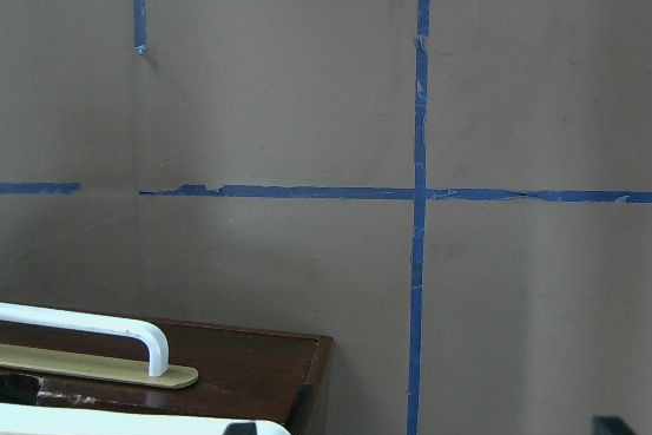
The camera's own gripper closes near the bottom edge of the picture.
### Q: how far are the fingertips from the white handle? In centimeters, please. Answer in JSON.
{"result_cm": 23.1}

